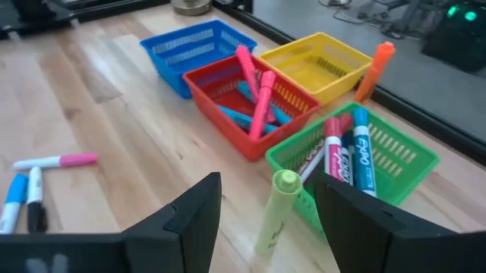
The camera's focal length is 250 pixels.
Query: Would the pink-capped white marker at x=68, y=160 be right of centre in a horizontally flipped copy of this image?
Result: yes
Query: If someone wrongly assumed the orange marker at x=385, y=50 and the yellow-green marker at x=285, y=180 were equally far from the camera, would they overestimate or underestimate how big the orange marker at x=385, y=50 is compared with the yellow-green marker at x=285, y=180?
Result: underestimate
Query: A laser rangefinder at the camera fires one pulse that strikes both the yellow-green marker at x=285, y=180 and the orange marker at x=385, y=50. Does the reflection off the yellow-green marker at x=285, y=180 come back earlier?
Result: yes
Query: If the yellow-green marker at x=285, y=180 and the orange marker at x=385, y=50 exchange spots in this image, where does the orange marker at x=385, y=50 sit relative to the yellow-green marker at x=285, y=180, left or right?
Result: left
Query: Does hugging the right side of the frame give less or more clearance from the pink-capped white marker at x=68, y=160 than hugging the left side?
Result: more
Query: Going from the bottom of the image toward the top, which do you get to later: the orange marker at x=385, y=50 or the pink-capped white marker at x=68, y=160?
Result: the orange marker
